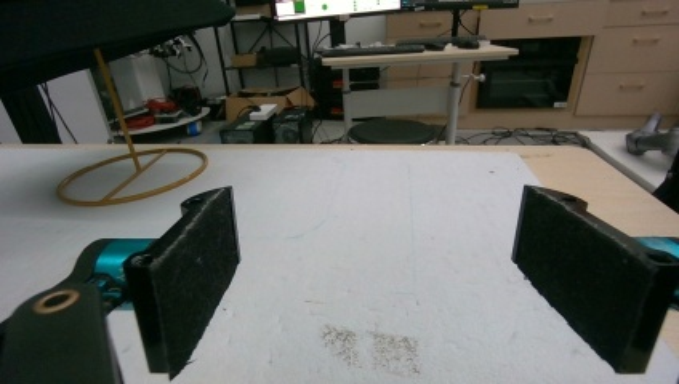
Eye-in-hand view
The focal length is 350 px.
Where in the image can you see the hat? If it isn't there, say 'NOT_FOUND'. x=98, y=26
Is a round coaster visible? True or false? false
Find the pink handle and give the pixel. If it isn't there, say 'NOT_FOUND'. NOT_FOUND
